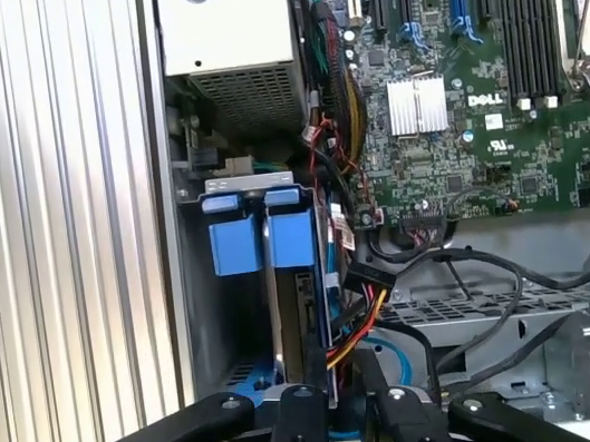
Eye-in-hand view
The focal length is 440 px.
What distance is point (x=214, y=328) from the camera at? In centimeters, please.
26.9
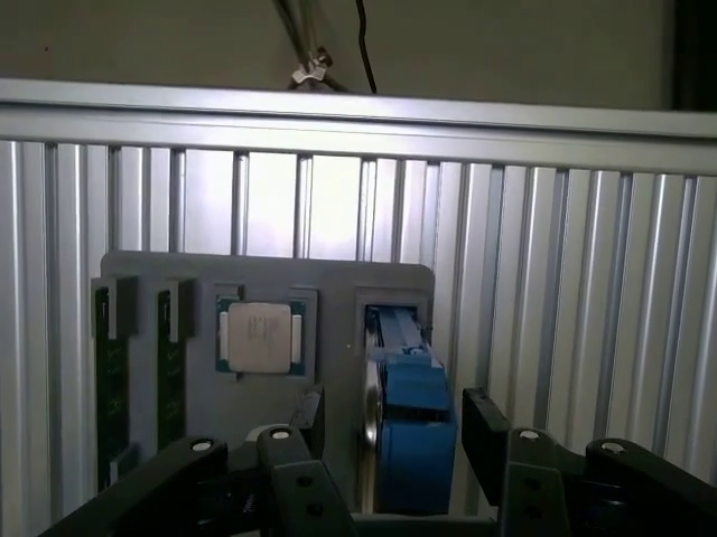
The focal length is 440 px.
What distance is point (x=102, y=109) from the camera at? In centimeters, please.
26.9
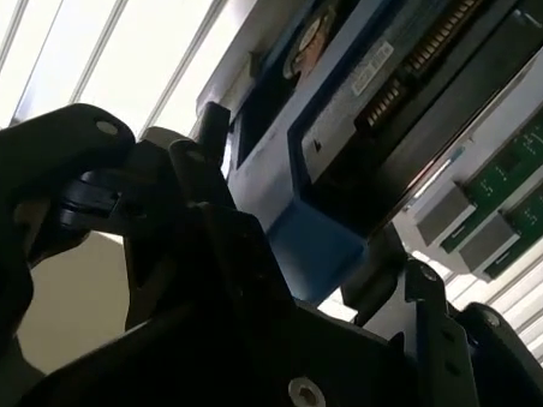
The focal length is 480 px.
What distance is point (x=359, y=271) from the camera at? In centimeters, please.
12.7
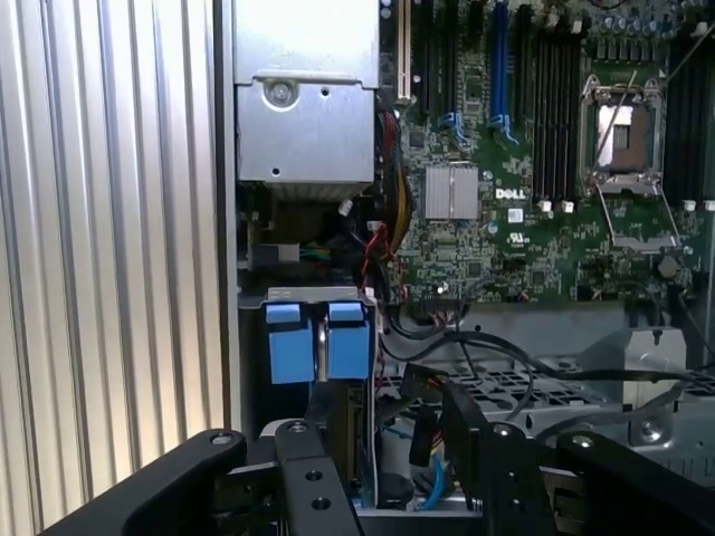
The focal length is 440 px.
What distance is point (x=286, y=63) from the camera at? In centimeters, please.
19.9
